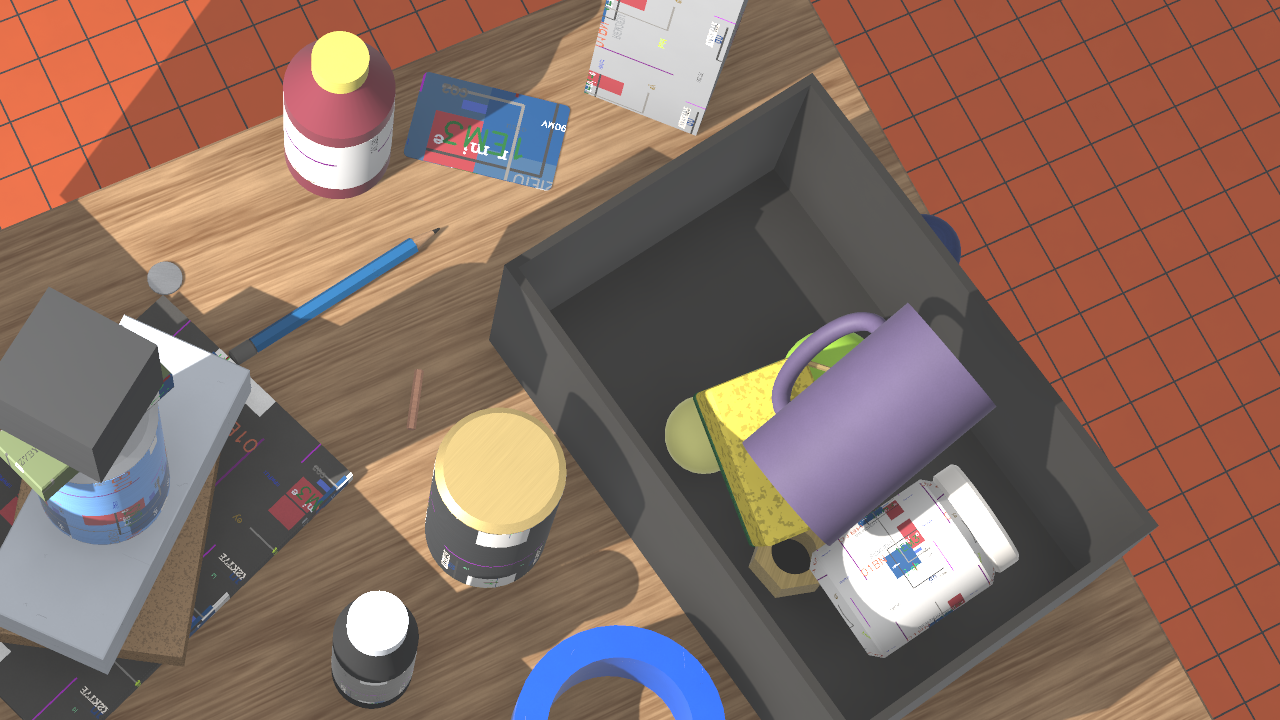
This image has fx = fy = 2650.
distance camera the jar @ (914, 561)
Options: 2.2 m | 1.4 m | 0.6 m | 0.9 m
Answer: 1.4 m
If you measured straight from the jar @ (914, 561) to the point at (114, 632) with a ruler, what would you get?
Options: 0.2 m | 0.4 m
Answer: 0.4 m
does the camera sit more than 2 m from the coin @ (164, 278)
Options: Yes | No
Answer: No
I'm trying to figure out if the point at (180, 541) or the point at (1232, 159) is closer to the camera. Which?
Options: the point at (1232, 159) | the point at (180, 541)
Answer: the point at (180, 541)
